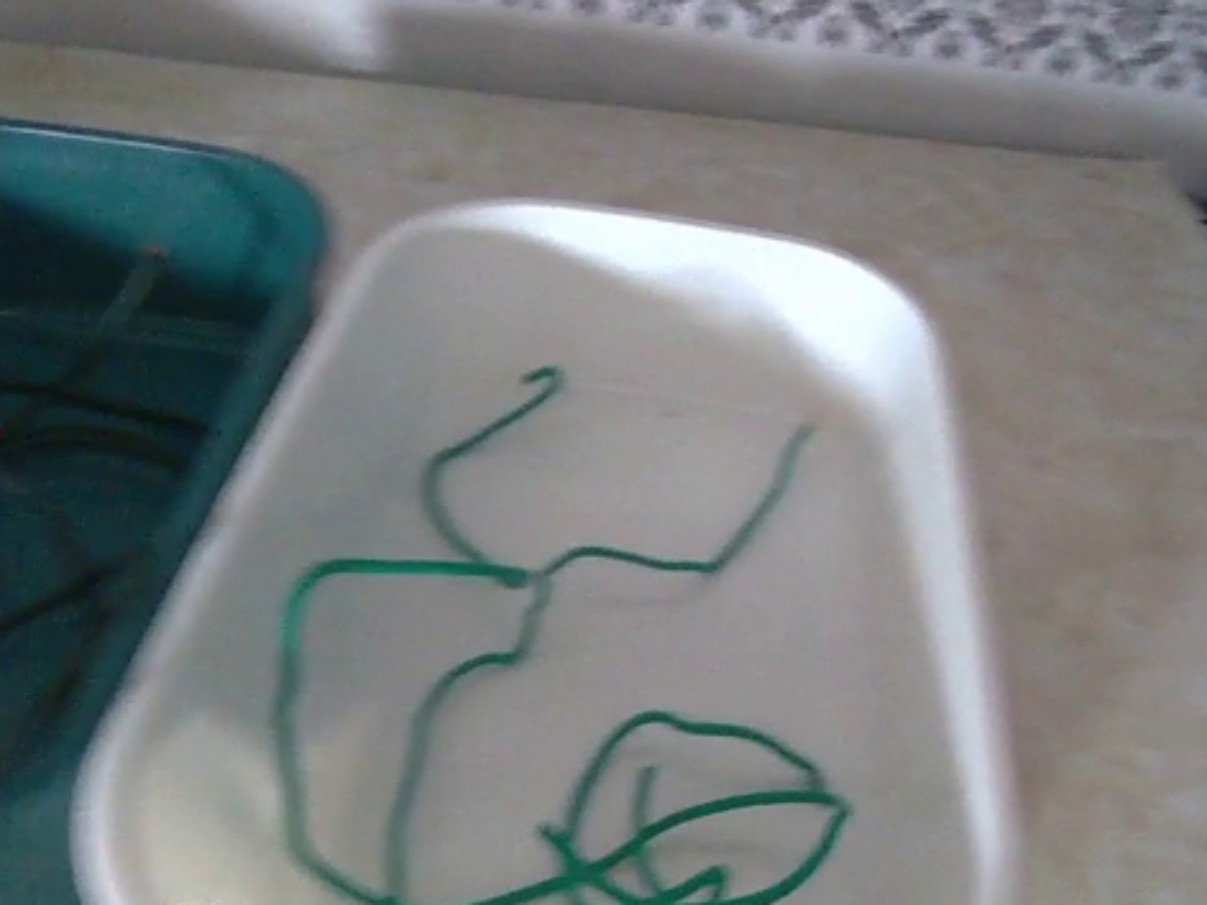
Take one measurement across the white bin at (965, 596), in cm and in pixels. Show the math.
True size ≈ 16.8 cm
Opposite edges: (165, 612), (1000, 696)
Apparent size = √((1000 − 165)² + (696 − 612)²) = 839 px
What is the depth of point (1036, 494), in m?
0.348
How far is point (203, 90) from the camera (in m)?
0.447
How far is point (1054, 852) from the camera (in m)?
0.256
